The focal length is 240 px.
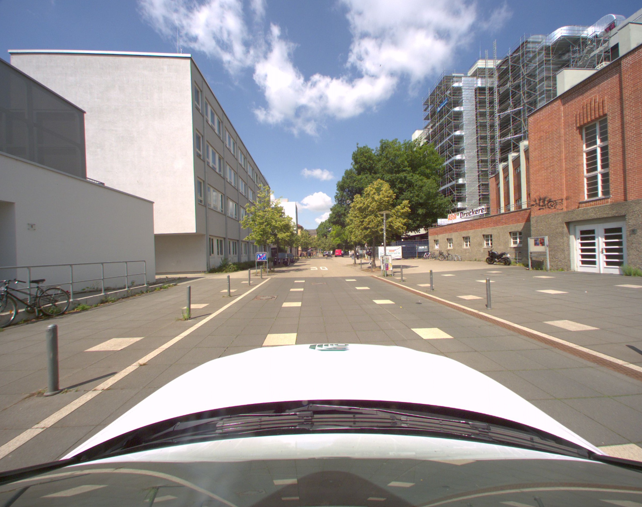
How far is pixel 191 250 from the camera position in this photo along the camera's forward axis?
64.4 ft

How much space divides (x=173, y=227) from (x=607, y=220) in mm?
24663

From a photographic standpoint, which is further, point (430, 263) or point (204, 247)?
point (430, 263)

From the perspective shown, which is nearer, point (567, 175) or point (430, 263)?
point (567, 175)

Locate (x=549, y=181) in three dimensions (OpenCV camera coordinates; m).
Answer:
(12.39, -3.84, 12.94)

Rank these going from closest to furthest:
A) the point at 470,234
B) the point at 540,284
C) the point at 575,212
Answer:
1. the point at 540,284
2. the point at 575,212
3. the point at 470,234

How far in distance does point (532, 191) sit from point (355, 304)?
14150 mm

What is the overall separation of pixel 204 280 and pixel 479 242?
2341 cm

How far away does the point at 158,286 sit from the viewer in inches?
421

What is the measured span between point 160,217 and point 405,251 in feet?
95.9

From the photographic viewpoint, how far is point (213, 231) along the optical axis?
21264 millimetres

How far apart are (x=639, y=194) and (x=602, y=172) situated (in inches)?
81.3

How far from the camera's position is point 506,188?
2857 centimetres

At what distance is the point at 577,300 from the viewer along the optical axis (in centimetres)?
648

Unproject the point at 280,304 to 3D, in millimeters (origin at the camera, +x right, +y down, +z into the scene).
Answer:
(-1228, 1490, 7274)

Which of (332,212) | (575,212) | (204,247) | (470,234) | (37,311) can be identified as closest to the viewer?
(37,311)

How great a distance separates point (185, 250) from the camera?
64.2 ft

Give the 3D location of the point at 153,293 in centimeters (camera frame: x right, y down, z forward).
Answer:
(-653, 154, 959)

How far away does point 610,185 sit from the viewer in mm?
10383

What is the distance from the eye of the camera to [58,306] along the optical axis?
634cm

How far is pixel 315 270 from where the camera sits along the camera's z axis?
20.7 m

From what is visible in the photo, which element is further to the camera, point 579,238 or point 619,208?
point 579,238

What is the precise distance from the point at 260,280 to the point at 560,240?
16129 millimetres
